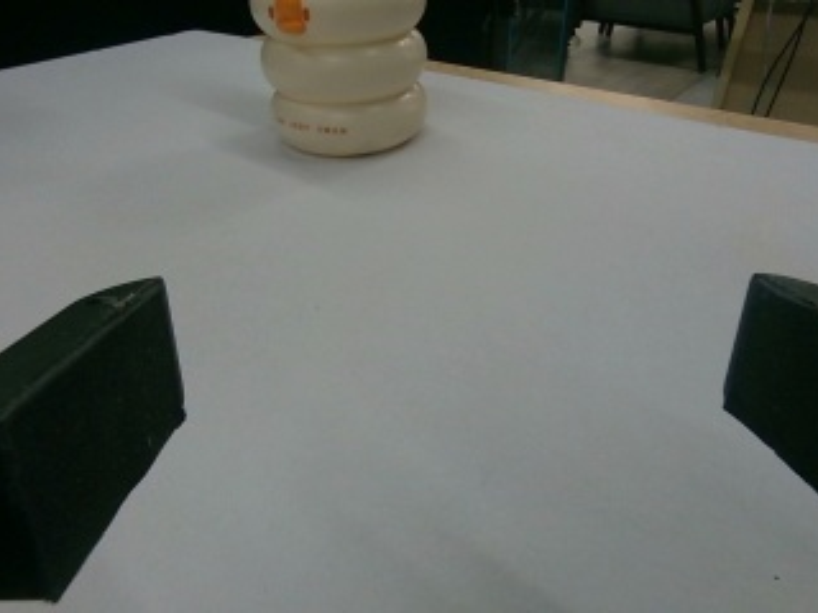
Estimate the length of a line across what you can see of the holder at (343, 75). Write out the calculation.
Physical size ≈ 9.0 cm
Edges: (267, 79), (417, 79)
Size in pixels = 417 - 267 = 150 px
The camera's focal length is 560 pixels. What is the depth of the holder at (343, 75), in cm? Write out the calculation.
Distance from the camera = focal length · physical size / size in pixels = 560 · 9.0 / 150 = 33.6 cm
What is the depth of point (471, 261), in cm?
25.0
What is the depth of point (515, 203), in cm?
29.5
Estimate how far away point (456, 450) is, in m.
0.167
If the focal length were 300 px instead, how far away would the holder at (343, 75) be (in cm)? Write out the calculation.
Distance from the camera = focal length · physical size / size in pixels = 300 · 9.0 / 150 = 18.0 cm
